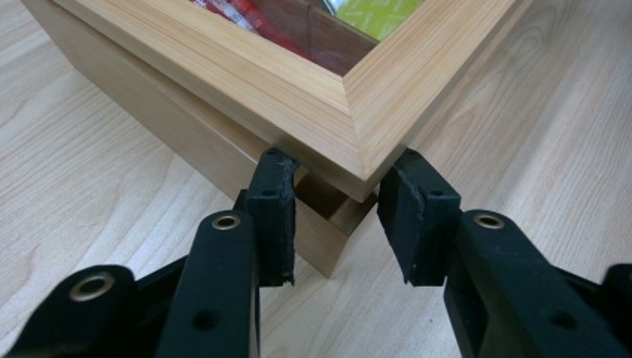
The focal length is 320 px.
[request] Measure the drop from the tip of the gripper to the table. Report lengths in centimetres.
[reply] 7.4
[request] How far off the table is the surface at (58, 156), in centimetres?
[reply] 0.0
